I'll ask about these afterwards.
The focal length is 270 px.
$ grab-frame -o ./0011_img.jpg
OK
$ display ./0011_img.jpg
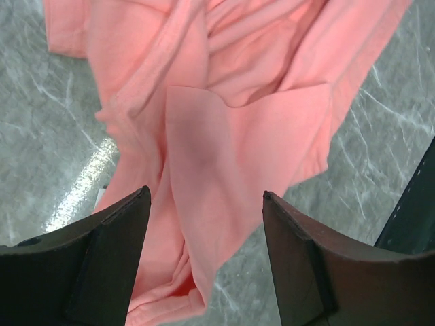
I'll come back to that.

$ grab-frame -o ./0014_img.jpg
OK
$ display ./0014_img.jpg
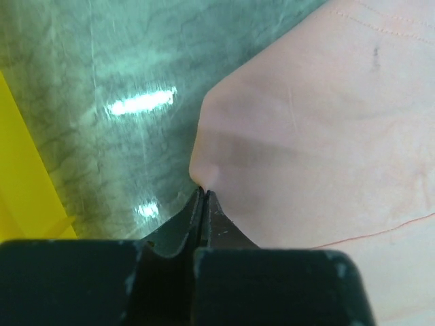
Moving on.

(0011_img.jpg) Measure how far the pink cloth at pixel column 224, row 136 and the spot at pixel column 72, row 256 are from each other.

17.7 centimetres

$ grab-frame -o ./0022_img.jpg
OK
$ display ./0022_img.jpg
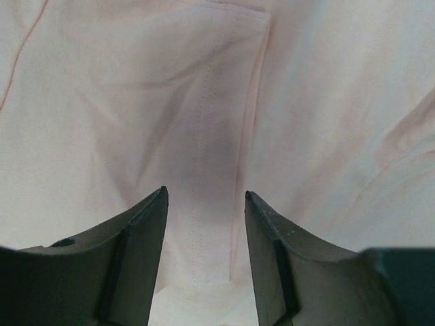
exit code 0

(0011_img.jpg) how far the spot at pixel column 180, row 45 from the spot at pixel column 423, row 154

32.1 centimetres

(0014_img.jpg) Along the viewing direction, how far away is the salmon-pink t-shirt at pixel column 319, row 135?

14.7 centimetres

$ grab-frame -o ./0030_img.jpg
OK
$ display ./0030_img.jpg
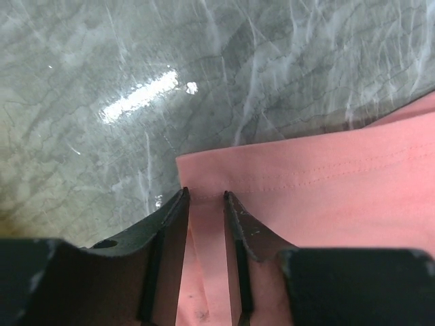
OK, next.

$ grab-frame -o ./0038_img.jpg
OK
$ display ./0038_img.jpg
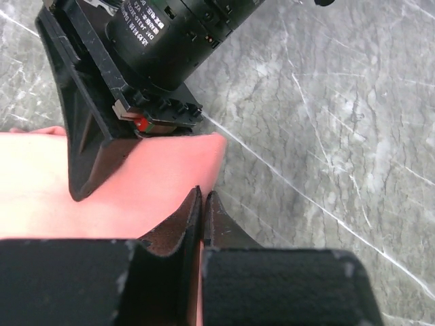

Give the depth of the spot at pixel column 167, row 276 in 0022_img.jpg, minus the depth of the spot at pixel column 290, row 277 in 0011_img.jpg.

10.3 centimetres

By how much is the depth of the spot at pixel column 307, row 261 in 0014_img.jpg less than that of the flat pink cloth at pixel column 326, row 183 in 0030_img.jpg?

11.6 centimetres

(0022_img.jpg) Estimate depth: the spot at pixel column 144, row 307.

10.5 centimetres

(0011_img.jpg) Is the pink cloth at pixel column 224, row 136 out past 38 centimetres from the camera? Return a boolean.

False

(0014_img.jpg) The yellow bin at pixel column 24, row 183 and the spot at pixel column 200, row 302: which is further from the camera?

The yellow bin at pixel column 24, row 183

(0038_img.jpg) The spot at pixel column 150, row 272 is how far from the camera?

4.5 centimetres

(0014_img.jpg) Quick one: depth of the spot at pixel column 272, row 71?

13.6 centimetres

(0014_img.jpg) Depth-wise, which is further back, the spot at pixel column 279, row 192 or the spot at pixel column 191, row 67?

The spot at pixel column 279, row 192

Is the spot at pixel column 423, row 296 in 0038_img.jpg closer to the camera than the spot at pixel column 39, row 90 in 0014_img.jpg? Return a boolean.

False

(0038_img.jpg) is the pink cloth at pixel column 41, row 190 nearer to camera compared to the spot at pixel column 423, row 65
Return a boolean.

True

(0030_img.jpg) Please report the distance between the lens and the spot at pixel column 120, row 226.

16.0 centimetres

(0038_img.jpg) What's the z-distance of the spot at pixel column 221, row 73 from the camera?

24.7 centimetres

